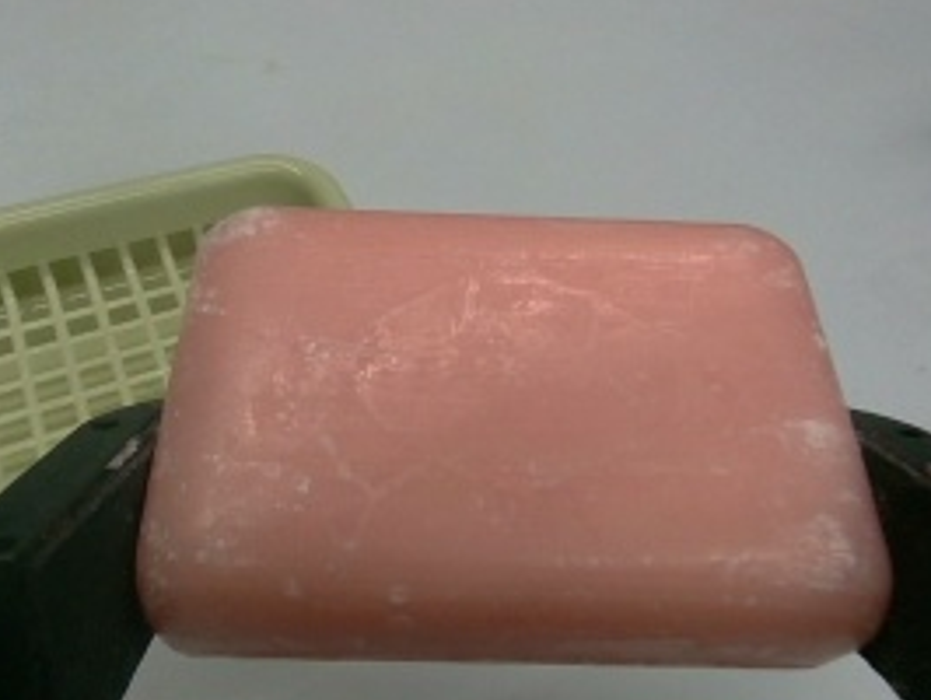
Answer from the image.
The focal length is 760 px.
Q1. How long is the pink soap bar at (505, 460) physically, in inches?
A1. Estimated 2.7 inches.

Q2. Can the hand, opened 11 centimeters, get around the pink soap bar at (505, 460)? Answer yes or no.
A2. yes

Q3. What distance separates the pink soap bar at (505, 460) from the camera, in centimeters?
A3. Its depth is about 7.3 centimeters.

